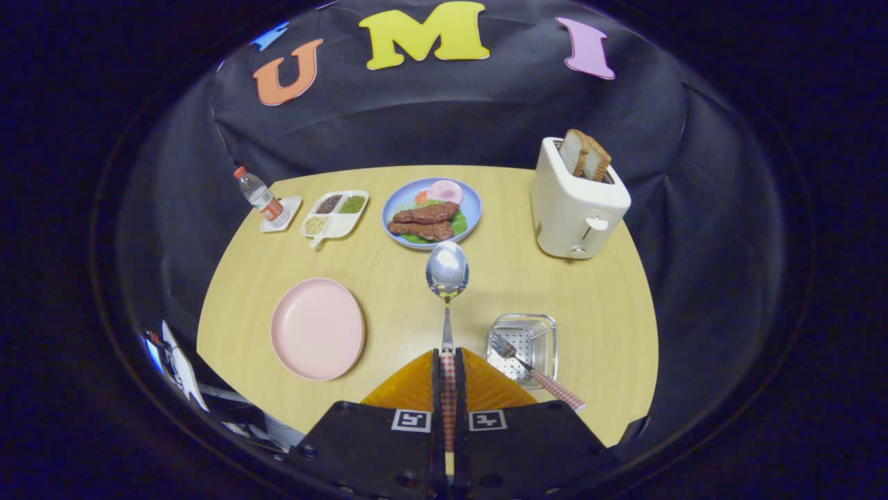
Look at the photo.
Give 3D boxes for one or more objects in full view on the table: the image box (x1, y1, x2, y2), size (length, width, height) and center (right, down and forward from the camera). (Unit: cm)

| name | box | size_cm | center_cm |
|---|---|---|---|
| pink plate | [271, 278, 364, 381] | [21.7, 19.9, 2.6] | [-23.1, 16.0, 31.8] |

